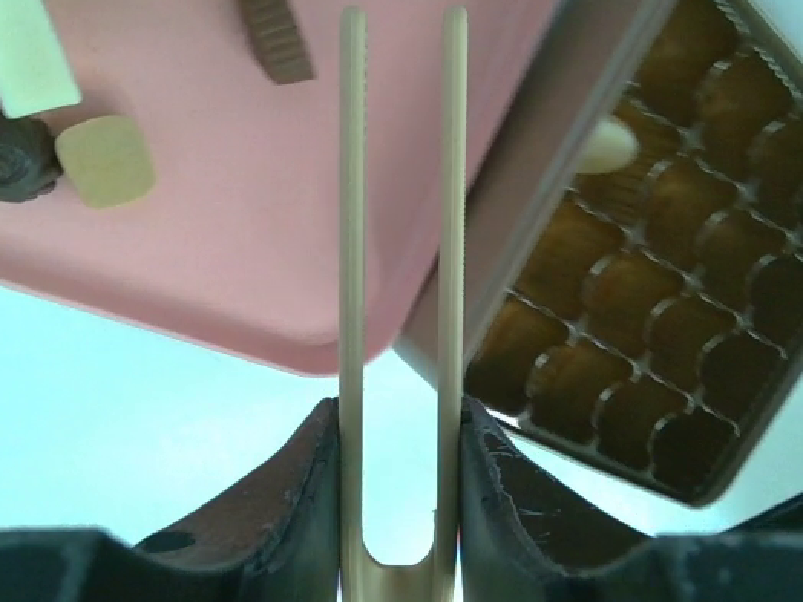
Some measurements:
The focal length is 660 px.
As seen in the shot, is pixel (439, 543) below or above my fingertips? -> Below.
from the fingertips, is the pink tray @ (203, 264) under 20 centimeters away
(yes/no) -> Yes.
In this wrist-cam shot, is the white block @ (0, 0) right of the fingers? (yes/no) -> No.
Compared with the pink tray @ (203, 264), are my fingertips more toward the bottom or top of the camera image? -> Bottom.
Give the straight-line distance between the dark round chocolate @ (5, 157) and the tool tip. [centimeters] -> 14.2 centimeters.
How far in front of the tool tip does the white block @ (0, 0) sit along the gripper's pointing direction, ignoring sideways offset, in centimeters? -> 10.4 centimeters.
